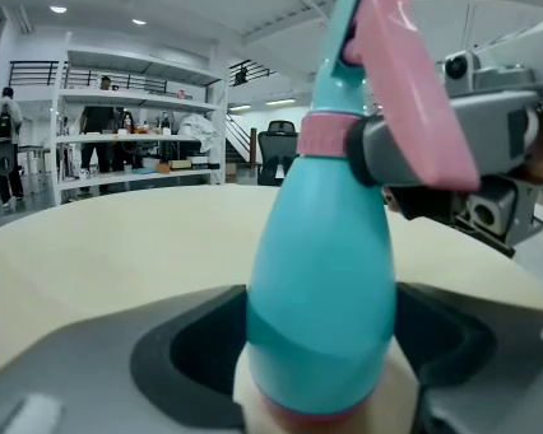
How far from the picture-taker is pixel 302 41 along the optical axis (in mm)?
2490

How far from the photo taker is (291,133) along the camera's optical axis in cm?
195.9

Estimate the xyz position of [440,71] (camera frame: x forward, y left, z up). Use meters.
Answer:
(2.071, -3.023, 2.703)

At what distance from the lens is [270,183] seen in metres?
2.22

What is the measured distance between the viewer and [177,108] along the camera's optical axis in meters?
2.32

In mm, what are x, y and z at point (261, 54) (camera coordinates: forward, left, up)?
(2964, 339, 3062)

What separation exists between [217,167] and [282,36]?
2.45 metres

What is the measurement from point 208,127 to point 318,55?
265.0 cm

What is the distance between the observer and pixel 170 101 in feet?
6.20

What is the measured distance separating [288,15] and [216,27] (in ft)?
3.79

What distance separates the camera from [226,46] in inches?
95.48

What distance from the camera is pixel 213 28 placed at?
2187 millimetres

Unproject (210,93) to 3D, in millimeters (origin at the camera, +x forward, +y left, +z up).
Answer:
(2526, 969, 1770)

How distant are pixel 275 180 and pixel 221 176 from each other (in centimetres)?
89.8

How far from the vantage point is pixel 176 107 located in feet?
7.25

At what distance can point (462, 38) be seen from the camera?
1148mm
